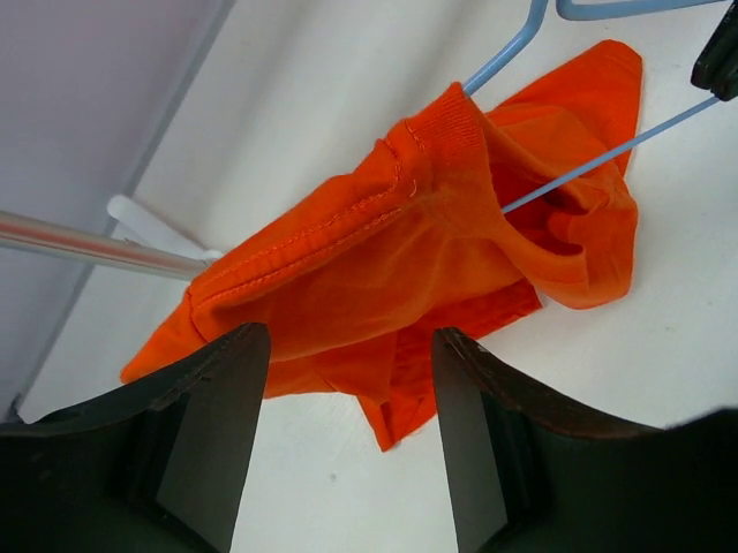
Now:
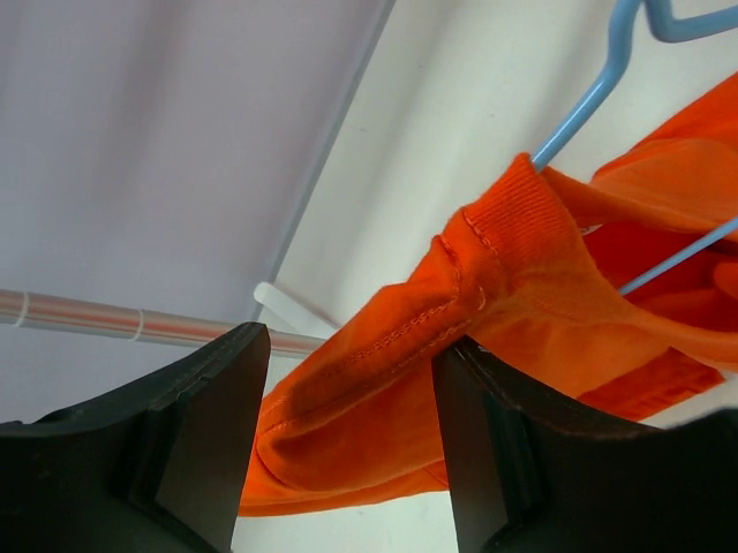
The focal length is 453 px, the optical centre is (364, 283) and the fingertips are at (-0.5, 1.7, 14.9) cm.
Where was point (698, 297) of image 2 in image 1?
[537, 235]
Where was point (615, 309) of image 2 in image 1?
[494, 223]
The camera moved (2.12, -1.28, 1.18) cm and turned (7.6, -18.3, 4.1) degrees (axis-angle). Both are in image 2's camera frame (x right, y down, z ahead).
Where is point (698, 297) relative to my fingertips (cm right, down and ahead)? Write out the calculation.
Same point in image 1: (537, 235)
Lens distortion: small, but the shift is too small to rely on once the turn is undone
Estimated depth ≈ 29.4 cm
Right of the camera ≈ 22.0 cm
Down from the camera ≈ 0.9 cm
Offset = (right, down, depth) - fingertips = (22.0, 0.9, 29.4) - (-0.5, 1.7, 14.9) = (22.5, -0.8, 14.5) cm
If I closed now, would that point be between the fingertips? no
